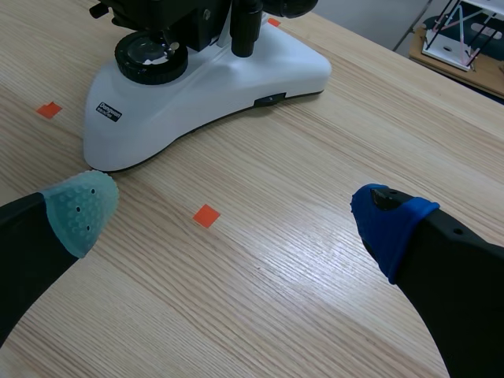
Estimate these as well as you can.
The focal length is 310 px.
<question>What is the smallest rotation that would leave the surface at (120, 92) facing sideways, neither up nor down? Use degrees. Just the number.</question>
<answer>63</answer>
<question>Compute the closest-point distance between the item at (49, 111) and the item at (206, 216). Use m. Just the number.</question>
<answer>0.20</answer>
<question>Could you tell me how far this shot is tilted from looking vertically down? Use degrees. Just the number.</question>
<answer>30</answer>
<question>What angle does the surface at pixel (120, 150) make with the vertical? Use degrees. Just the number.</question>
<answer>22</answer>
